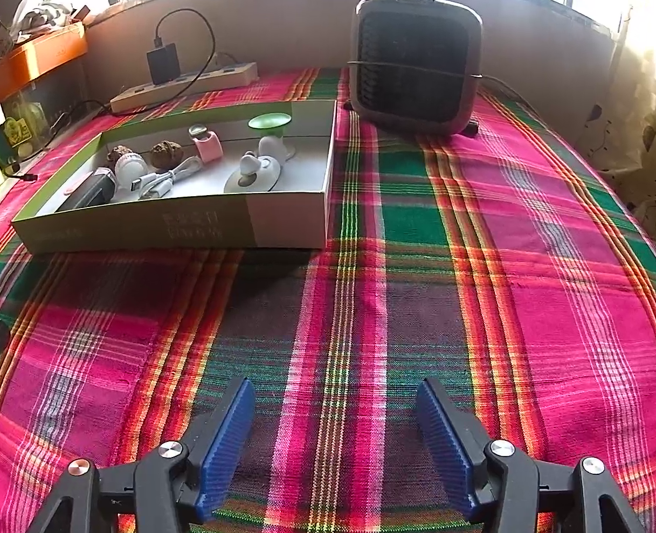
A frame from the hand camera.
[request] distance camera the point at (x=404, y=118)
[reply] From where the picture was taken, the point at (x=404, y=118) is about 27.8 cm away.
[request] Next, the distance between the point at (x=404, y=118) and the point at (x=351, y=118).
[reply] The distance separating the point at (x=404, y=118) and the point at (x=351, y=118) is roughly 5.9 cm.
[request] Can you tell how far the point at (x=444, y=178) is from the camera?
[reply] The camera sees the point at (x=444, y=178) at a depth of 23.2 cm.
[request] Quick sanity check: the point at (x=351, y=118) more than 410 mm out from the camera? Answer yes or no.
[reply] no
